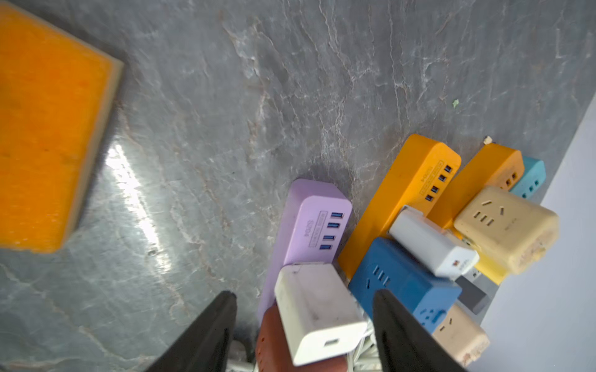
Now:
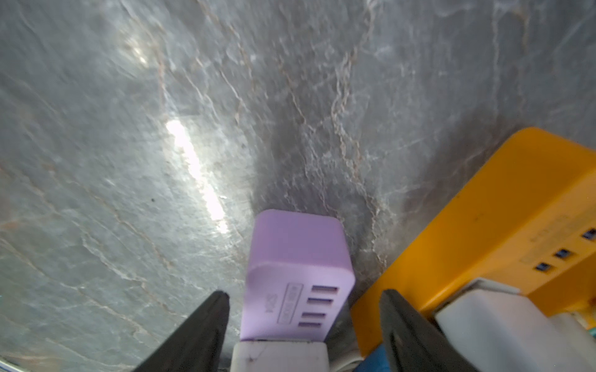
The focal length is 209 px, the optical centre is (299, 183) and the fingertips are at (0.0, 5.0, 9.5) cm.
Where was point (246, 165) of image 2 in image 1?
[291, 150]
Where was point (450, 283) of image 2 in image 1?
[393, 209]
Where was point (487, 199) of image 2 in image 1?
[402, 165]
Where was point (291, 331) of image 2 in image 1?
[315, 254]
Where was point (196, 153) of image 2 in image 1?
[268, 142]
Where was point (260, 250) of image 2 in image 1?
[305, 192]
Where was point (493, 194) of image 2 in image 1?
[404, 162]
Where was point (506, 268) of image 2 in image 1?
[414, 198]
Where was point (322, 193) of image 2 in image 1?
[327, 168]
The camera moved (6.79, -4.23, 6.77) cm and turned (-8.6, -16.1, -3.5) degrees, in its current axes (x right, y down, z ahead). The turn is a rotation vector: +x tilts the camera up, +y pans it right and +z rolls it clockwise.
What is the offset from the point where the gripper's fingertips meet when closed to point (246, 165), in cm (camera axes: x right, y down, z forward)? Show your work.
In image 1: (291, 150)
Lens distortion: small
Corrected for the turn = (291, 150) rotated by (8.6, 16.1, 3.5) degrees = (355, 116)
Parallax in x = 355 - 246 = 109 px
Pixels from centre = 355 - 299 = 56 px
Depth = (focal length * move right - pixels from centre * move ahead) / parallax = (209 * 6.79 - 56 * 6.77) / 109 = (1419.11 - 379.12) / 109 = 1039.99 / 109 = 9.5 cm
Right of the camera = (x - centre x) * depth / focal length = (246 - 299) * 9.5 / 209 = -2.4 cm
Down from the camera = (y - centre y) * depth / focal length = (165 - 183) * 9.5 / 209 = -0.8 cm
Offset = (right, down, depth) - fingertips = (-2.4, -0.8, 9.5) - (0.0, 5.0, 9.5) = (-2.4, -5.8, 0.0) cm
Between the fingers? no
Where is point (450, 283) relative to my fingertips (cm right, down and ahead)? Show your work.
In image 1: (393, 209)
Lens distortion: small
Corrected for the turn = (393, 209) rotated by (8.6, 16.1, 3.5) degrees = (473, 188)
Parallax in y = 188 - 283 = -95 px
Pixels from centre = 188 - 183 = 5 px
Depth = (focal length * move down - pixels from centre * move ahead) / parallax = (209 * (-4.23) - 5 * 6.77) / (-95) = (-884.07 - 33.85) / (-95) = -917.92 / (-95) = 9.7 cm
Right of the camera: about 7.0 cm
Down from the camera: about 4.3 cm
Offset = (right, down, depth) - fingertips = (7.0, 4.3, 9.7) - (0.0, 5.0, 9.5) = (7.0, -0.7, 0.2) cm
Between the fingers? no
